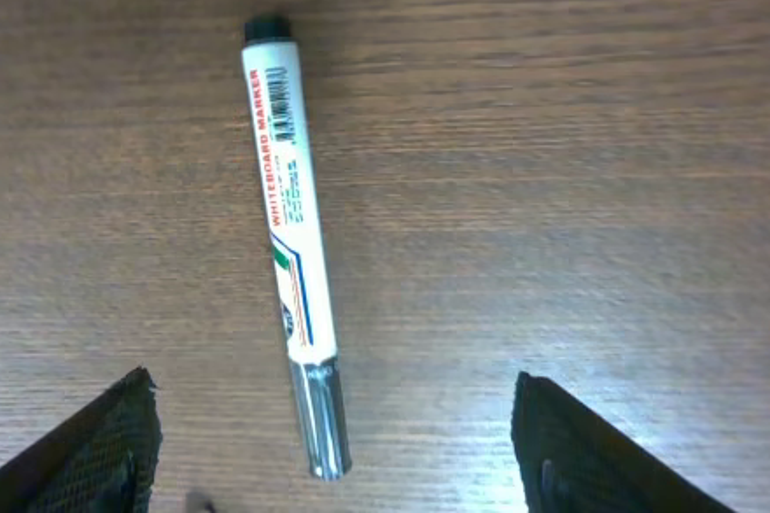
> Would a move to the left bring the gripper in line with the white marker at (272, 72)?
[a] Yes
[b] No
[a]
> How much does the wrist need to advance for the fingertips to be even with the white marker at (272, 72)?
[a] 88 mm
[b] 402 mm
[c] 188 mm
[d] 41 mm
[a]
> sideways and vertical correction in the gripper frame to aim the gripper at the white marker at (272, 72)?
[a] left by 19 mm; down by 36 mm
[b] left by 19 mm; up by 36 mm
[b]
